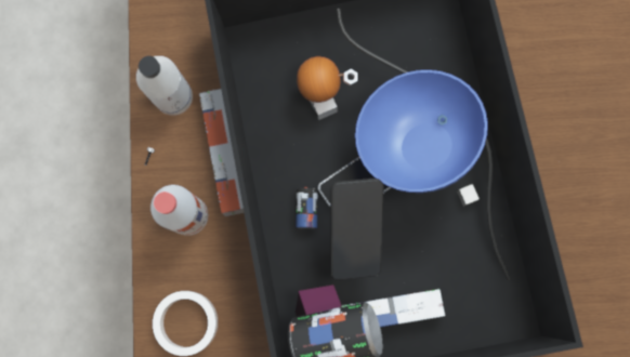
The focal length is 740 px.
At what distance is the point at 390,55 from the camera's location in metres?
1.208

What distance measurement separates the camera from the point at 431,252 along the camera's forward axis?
1.156m

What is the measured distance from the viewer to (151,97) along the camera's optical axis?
1.109 m

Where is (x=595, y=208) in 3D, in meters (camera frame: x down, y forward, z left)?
(0.046, 1.162, -0.435)

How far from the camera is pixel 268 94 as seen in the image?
47.39 inches

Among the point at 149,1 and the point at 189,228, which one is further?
the point at 149,1

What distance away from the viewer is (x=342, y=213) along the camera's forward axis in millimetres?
1023

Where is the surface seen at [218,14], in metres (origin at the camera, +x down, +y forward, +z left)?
(-0.255, 1.146, 0.151)

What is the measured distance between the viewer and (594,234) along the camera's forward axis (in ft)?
3.793

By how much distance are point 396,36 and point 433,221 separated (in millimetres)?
308

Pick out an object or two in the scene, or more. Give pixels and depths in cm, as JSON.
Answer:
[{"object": "bottle", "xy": [163, 84], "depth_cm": 108.0}]

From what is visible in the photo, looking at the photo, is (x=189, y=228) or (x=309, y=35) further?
(x=309, y=35)

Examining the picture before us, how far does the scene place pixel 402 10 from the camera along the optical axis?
122.0 centimetres

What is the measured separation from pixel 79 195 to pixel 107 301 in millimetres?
281

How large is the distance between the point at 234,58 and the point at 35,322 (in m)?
0.998

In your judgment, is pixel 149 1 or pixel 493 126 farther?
pixel 149 1

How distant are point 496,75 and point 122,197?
1098 mm

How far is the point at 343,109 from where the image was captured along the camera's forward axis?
1.196 m
